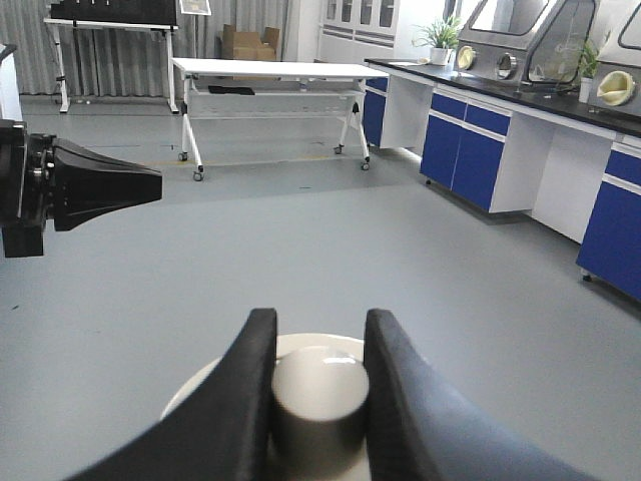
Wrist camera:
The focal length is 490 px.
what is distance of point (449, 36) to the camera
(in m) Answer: approximately 3.89m
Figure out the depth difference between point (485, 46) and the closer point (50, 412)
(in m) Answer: approximately 1.66m
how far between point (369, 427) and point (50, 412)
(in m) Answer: approximately 1.61m
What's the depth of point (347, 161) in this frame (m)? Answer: approximately 3.95m
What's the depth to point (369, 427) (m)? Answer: approximately 0.10m
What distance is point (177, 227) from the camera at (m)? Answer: approximately 2.61m
